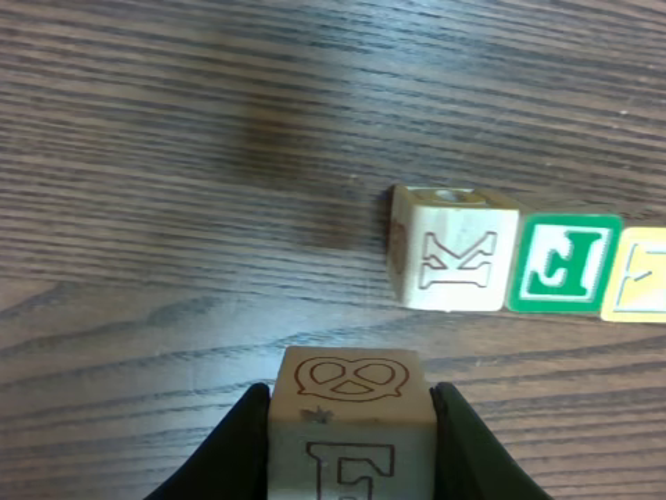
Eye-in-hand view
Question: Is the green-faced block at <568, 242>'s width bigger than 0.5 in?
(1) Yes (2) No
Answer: (1)

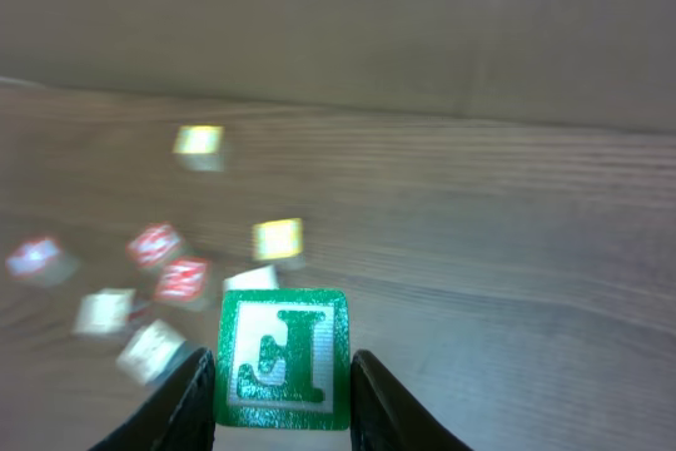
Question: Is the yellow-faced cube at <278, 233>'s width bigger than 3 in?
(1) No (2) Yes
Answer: (1)

